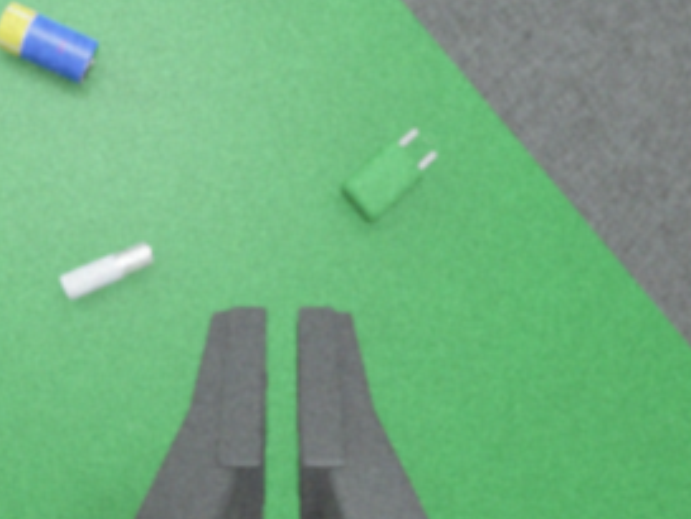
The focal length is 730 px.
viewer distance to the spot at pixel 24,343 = 393 mm
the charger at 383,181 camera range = 454 mm
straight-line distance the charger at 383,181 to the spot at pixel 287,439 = 166 mm
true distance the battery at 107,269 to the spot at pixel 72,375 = 63 mm
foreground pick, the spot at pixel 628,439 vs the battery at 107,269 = The battery at 107,269
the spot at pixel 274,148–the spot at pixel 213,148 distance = 38 mm
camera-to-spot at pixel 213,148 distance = 436 mm
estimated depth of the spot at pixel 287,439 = 442 mm
